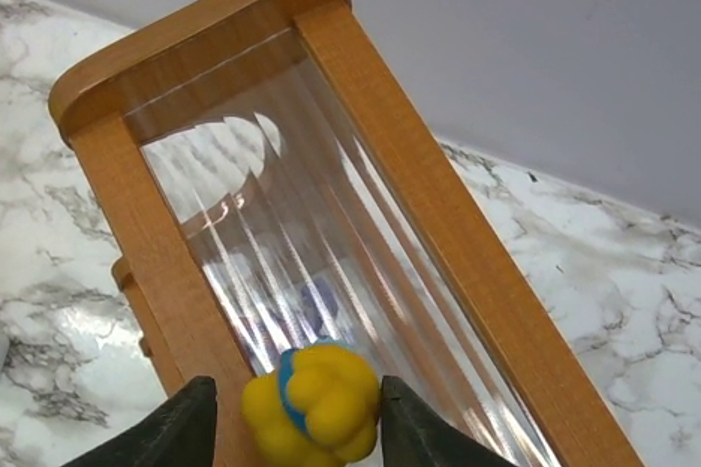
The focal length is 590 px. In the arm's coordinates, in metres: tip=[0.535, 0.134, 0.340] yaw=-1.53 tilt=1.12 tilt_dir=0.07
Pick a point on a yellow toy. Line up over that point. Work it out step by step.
Yellow toy: at (309, 412)
Where the gripper would land: (297, 387)
Gap right in the picture ~ 0.005 m
Gap up in the picture ~ -0.007 m
Picture right, in the arm's axes = (cos(yaw), sin(yaw)) = (cos(-1.53), sin(-1.53)) = (0.041, -0.999)
Picture up, in the arm's axes = (-sin(yaw), cos(yaw)) = (0.999, 0.041)
Move = gap right * picture right + gap up * picture up = 0.005 * (0.041, -0.999) + (-0.007) * (0.999, 0.041) = (-0.007, -0.005) m
Goal = tip + move = (0.535, 0.134) + (-0.007, -0.005) = (0.528, 0.129) m
Length of the move = sqrt((-0.007)**2 + (-0.005)**2) = 0.009 m
Lined up to begin with (within 0.02 m)? 0.009 < 0.02, so yes
